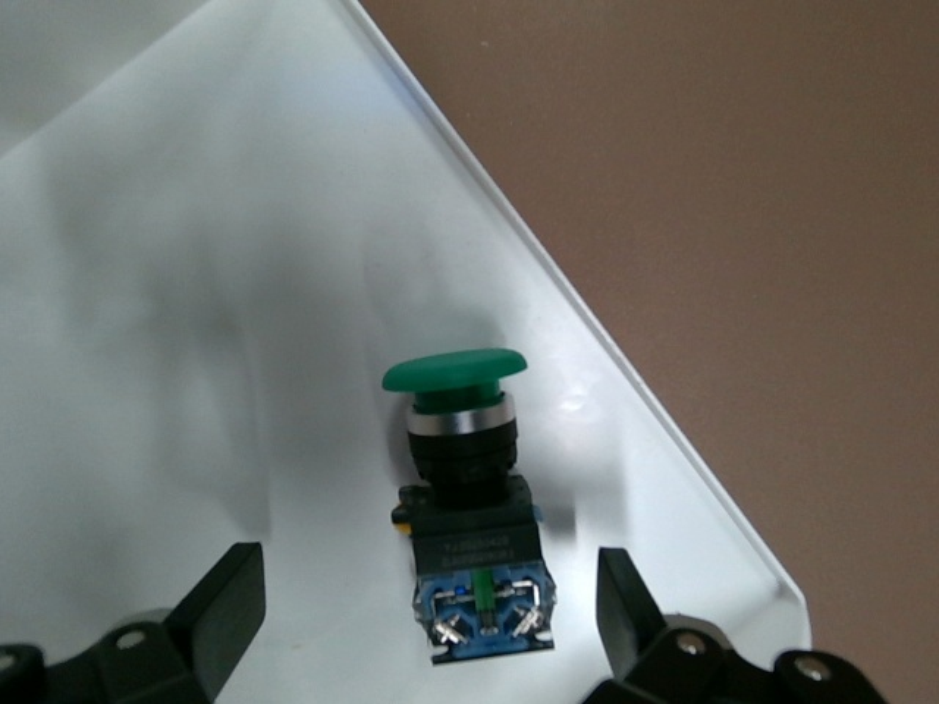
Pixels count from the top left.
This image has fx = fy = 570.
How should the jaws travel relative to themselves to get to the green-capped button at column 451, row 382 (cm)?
0.5 centimeters to the right; 5.4 centimeters up; 1.2 centimeters back.
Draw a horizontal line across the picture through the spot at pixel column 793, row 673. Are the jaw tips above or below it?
Above.
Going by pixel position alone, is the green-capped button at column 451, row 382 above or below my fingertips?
Above.
